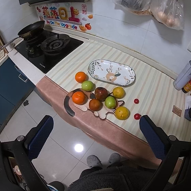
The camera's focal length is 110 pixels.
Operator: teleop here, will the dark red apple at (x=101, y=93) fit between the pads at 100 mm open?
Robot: Yes
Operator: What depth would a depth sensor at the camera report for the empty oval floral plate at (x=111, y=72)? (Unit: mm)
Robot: 620
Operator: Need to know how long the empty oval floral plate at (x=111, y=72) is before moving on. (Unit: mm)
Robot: 288
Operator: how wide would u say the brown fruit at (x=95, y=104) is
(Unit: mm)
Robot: 61
